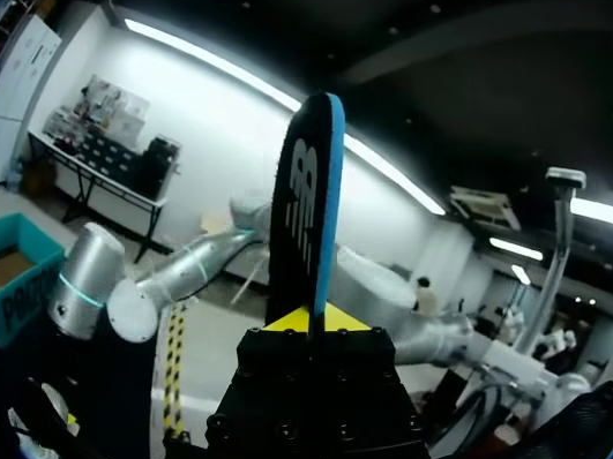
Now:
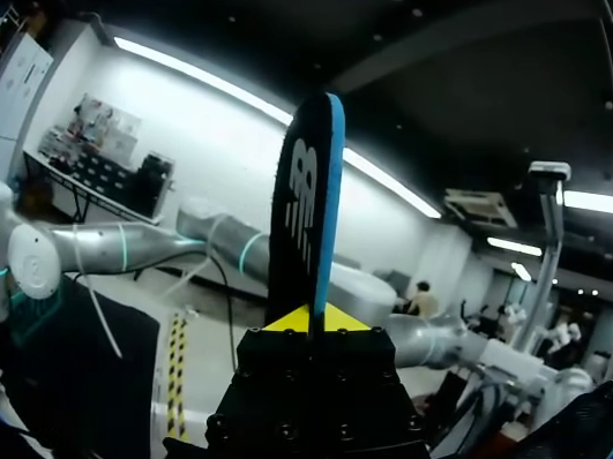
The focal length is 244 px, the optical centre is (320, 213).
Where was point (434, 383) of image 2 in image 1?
[432, 381]
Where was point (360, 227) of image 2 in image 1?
[365, 220]
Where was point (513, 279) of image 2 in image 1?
[512, 281]
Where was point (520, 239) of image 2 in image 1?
[522, 242]
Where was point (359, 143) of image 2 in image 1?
[368, 135]
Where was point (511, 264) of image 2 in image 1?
[512, 266]
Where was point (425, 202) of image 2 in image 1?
[430, 198]
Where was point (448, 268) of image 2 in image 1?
[449, 265]
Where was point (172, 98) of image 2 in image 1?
[181, 81]
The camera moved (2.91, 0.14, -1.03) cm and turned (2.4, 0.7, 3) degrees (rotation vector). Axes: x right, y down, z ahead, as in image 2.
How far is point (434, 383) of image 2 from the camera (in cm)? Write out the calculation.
In image 1: (432, 381)
Lens distortion: too large to triangulate
Estimated depth ≈ 248.1 cm
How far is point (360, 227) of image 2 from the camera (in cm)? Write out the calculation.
In image 1: (365, 220)
Lens distortion: small
With the camera's turn undone = (365, 220) rotated by (-2.4, -0.7, -3) degrees = (363, 228)
Shift in x = 363 − 360 = 3 px, too small to triangulate
Estimated depth ≈ 387.2 cm
